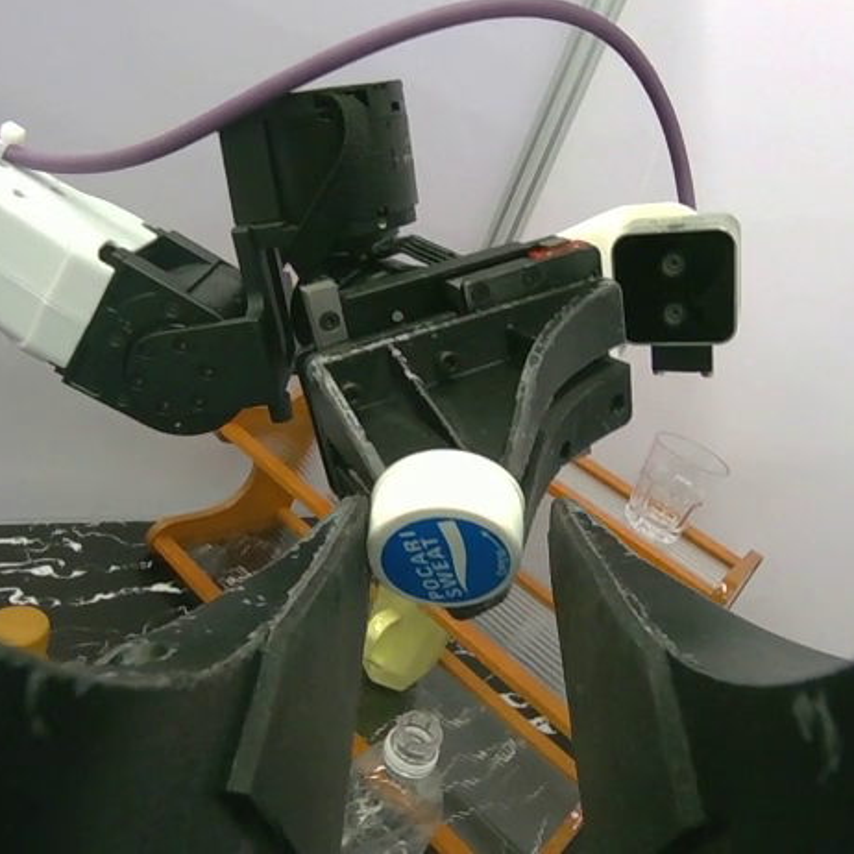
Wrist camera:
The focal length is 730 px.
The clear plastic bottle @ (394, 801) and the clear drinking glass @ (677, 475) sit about 0.308m from each other.
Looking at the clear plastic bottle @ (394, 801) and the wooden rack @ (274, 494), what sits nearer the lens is the clear plastic bottle.
